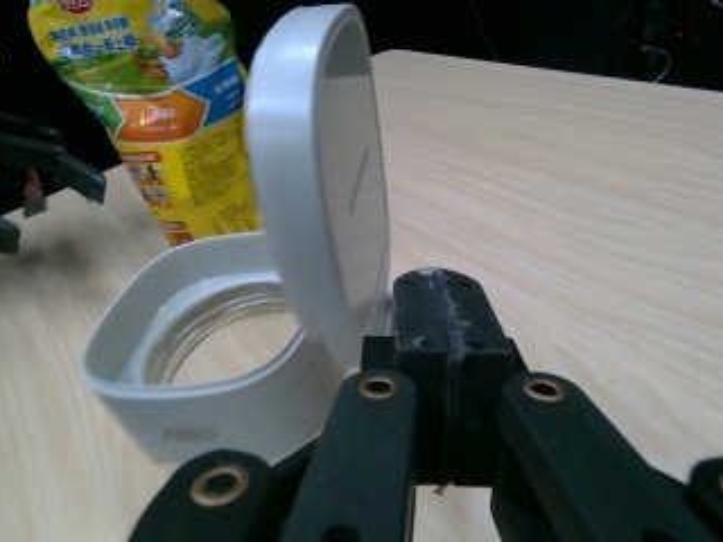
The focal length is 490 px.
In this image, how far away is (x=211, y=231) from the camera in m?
0.335

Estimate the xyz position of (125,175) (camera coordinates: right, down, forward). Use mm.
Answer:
(-260, -106, 552)

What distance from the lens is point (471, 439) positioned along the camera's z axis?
79 millimetres

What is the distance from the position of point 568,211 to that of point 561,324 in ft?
0.356

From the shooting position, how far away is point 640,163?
0.358 metres

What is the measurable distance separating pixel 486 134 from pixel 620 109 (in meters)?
0.122

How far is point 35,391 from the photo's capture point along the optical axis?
0.303 meters

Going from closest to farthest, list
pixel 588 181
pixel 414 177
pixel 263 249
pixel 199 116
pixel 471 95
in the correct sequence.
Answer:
1. pixel 263 249
2. pixel 199 116
3. pixel 588 181
4. pixel 414 177
5. pixel 471 95

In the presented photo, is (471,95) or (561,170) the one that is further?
(471,95)

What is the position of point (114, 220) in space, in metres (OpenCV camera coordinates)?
(-0.230, -0.048, 0.468)

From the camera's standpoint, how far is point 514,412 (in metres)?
0.066

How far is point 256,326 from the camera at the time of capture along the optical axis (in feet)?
1.002

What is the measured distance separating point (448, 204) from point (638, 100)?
230 millimetres

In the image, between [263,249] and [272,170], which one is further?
[263,249]

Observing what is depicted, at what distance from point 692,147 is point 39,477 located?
0.472 metres

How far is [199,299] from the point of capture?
0.196 m

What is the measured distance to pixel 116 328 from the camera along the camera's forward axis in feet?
0.555

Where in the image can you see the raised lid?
(317, 170)
